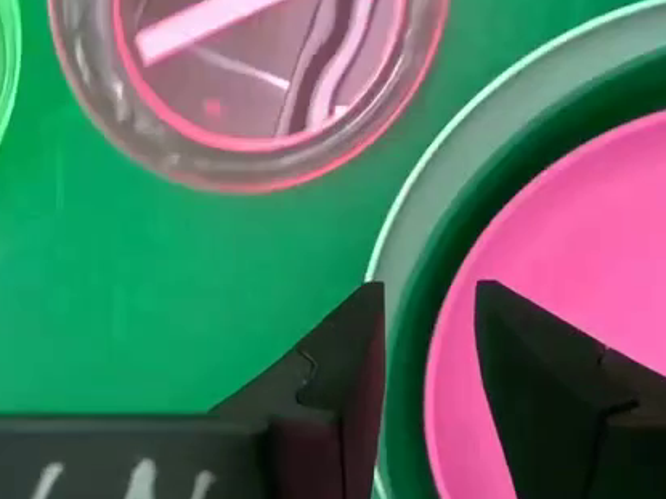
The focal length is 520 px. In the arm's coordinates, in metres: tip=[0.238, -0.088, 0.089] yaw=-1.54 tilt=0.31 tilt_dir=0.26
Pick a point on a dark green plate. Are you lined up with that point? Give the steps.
Dark green plate: at (413, 288)
Where the gripper would land: (423, 259)
Offset right in the picture ≈ -0.003 m
Offset up in the picture ≈ -0.011 m
Picture right, in the arm's axes = (cos(yaw), sin(yaw)) = (cos(-1.54), sin(-1.54)) = (0.031, -1.000)
Picture up, in the arm's axes = (-sin(yaw), cos(yaw)) = (1.000, 0.031)
Move = offset right × picture right + offset up × picture up = -0.003 × (0.031, -1.000) + (-0.011) × (1.000, 0.031) = (-0.011, 0.003) m
Target = tip + move = (0.238, -0.088) + (-0.011, 0.003) = (0.227, -0.085) m
Length of the move = √((-0.011)² + 0.003²) = 0.011 m
Lined up (within 0.02 m)? 0.011 < 0.02, so yes
